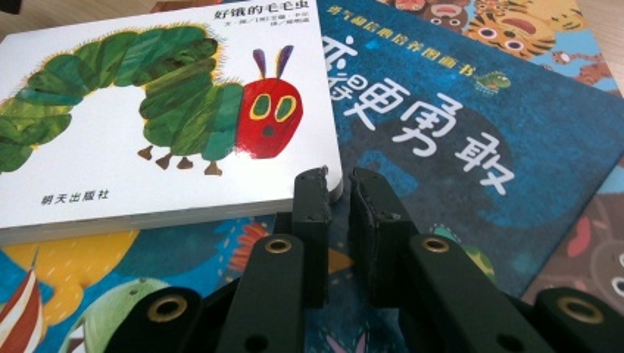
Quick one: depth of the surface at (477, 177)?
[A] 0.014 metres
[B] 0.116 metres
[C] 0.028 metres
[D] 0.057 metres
[B]

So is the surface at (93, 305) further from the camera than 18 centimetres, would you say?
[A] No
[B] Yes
[A]

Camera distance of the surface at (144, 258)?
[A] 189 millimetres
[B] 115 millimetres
[B]

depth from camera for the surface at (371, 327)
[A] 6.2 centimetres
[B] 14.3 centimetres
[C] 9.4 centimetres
[C]

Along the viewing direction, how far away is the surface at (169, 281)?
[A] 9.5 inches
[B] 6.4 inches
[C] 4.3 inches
[C]

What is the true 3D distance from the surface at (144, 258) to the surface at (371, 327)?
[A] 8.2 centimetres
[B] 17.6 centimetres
[A]

